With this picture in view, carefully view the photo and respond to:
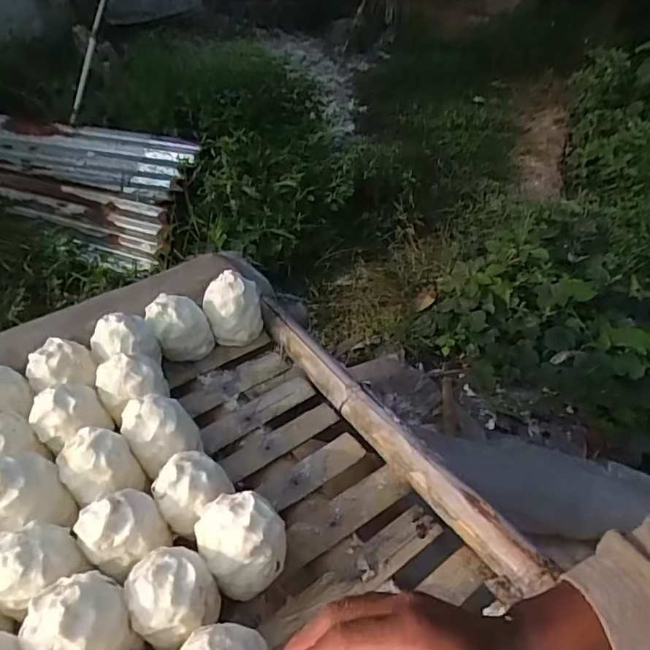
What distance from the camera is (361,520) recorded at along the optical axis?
2.128ft

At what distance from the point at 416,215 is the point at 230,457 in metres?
1.998

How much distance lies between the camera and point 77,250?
2.182m

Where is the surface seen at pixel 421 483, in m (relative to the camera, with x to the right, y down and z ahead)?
(0.118, 0.193, 0.647)

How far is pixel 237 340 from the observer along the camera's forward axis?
2.698 ft

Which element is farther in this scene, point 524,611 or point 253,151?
point 253,151

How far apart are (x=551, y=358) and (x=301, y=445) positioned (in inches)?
46.65

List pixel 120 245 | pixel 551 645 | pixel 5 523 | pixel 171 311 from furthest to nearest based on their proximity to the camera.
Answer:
pixel 120 245 > pixel 171 311 > pixel 5 523 > pixel 551 645

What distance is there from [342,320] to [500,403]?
70.1 cm

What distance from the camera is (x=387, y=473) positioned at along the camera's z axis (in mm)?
696

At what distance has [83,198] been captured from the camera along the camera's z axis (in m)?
2.159

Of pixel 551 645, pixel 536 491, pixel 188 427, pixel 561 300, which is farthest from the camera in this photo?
pixel 561 300

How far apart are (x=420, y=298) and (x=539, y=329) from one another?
52.0 centimetres

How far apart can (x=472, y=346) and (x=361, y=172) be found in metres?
1.080

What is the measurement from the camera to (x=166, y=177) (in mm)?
2256

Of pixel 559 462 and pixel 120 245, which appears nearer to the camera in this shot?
pixel 559 462

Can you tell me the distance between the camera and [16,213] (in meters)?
2.273

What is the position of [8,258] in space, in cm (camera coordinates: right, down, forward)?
(-120.7, -25.5, 201.8)

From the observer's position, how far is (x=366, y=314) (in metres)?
2.080

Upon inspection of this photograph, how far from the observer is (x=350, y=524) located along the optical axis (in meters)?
0.643

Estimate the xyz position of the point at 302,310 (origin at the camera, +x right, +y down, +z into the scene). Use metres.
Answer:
(-0.041, -0.026, 0.982)

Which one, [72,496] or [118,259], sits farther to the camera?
[118,259]

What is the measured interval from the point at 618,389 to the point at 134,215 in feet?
6.029
